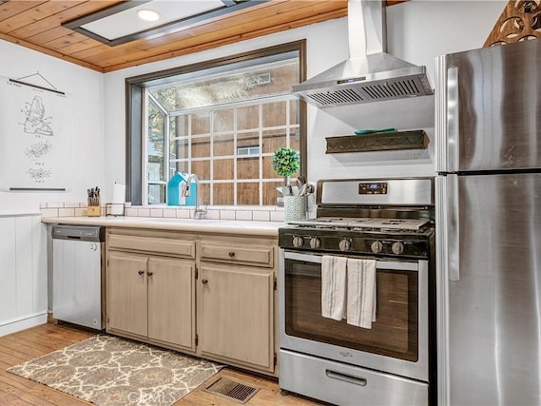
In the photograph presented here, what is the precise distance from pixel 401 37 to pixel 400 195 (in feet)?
3.30

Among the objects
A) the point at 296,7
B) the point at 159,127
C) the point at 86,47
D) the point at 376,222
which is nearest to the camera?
the point at 376,222

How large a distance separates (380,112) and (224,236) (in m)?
1.27

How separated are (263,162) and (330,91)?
107cm

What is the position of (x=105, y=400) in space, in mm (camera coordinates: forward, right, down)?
(1958, -869, 1038)

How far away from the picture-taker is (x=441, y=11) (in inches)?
89.0

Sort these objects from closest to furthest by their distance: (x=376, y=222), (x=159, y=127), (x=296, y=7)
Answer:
(x=376, y=222)
(x=296, y=7)
(x=159, y=127)

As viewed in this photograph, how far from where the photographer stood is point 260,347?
2161 millimetres

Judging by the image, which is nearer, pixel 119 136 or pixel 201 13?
pixel 201 13

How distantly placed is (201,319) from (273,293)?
558 mm

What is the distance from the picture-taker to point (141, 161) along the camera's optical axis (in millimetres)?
3652

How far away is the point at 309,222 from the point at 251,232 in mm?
348

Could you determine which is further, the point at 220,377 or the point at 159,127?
the point at 159,127

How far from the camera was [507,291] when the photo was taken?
1429 mm

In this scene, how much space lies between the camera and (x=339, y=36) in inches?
100

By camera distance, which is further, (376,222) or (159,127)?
(159,127)

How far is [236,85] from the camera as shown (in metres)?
3.27

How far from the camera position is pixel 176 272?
96.6 inches

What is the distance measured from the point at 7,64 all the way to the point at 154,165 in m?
1.41

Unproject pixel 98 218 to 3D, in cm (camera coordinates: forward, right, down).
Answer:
(315, -146, 13)

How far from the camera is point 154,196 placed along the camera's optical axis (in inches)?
148

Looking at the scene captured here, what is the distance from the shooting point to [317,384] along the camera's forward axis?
6.41 ft

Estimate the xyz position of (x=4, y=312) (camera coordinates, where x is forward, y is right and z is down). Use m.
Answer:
(2.87, -2.05, 0.84)
